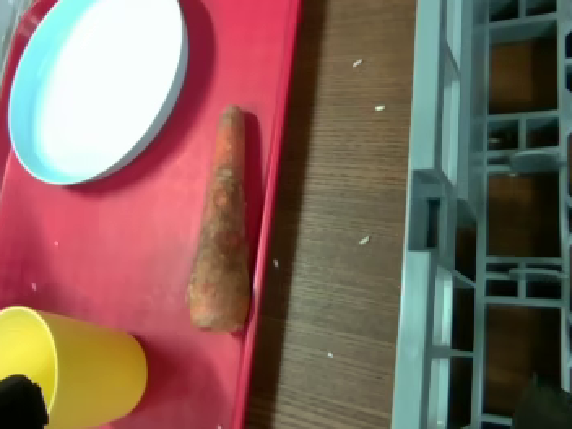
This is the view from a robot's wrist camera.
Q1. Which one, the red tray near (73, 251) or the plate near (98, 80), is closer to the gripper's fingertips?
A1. red tray

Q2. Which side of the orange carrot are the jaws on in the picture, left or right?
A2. right

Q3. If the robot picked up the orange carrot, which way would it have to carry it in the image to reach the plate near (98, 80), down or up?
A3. up

